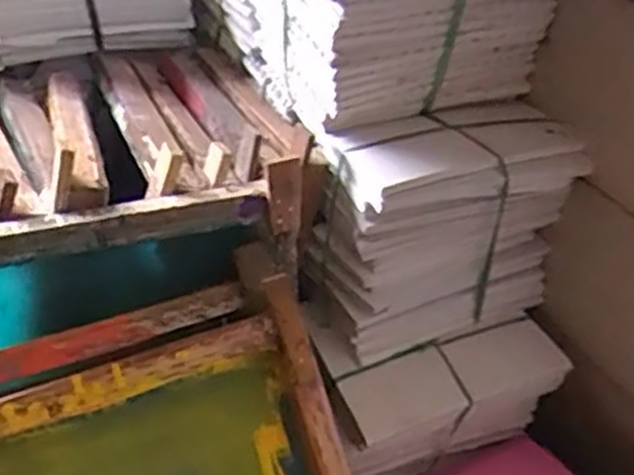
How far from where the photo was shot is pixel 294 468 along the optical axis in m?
0.75

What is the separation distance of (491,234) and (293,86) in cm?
28.0

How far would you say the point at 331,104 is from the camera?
81.9cm

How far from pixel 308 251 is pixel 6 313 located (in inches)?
12.82

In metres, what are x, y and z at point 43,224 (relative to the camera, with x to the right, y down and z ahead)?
(-0.249, -0.012, 0.701)

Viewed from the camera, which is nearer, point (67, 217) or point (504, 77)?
point (67, 217)

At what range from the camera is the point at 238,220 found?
2.467 feet

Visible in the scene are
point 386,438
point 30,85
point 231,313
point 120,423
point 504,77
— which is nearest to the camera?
point 120,423

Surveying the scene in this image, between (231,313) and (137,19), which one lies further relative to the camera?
(137,19)

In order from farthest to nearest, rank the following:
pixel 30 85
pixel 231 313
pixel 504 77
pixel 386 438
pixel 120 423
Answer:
pixel 30 85
pixel 504 77
pixel 386 438
pixel 231 313
pixel 120 423

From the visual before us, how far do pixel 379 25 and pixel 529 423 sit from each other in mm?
553

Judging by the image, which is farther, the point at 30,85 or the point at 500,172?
the point at 30,85

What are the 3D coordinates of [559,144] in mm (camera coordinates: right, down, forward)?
(268, -103, 873)

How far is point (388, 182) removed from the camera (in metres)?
0.78

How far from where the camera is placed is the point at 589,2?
33.20 inches

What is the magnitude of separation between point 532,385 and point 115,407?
480 millimetres

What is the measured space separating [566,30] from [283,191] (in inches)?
15.42

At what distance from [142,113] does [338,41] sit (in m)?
0.27

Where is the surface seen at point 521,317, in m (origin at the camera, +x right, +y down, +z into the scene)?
(0.250, 0.098, 0.966)

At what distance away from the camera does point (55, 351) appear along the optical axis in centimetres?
69.6

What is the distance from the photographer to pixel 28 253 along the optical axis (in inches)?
27.09

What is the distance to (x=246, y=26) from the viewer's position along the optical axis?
3.200 feet

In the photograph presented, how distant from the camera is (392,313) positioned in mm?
896
